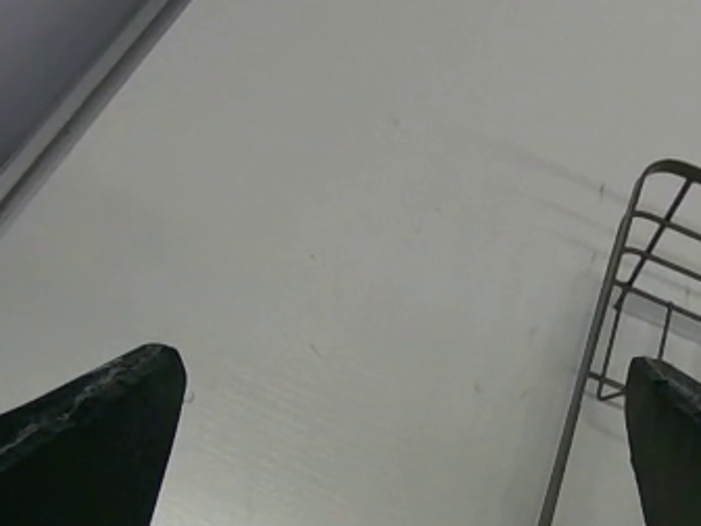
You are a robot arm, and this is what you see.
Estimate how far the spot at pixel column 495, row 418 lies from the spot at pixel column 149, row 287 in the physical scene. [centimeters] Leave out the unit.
19.5
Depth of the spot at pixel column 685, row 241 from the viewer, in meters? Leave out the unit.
0.508
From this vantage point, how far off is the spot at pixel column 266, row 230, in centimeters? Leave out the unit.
46.9
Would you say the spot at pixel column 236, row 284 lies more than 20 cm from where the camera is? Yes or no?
Yes
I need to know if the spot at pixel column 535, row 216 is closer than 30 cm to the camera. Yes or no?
No
